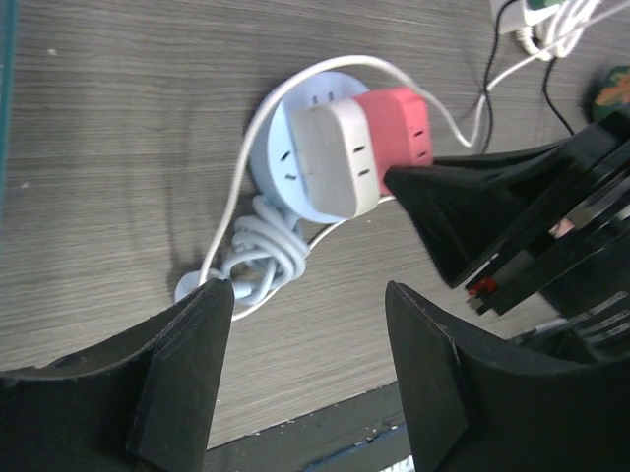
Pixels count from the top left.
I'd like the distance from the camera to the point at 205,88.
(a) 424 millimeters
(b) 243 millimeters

b

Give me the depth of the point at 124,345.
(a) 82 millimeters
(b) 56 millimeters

a

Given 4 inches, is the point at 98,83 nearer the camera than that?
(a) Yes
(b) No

b

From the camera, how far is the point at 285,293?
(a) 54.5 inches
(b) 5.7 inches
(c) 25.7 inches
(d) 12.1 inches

d

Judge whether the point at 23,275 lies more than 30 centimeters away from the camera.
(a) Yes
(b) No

b

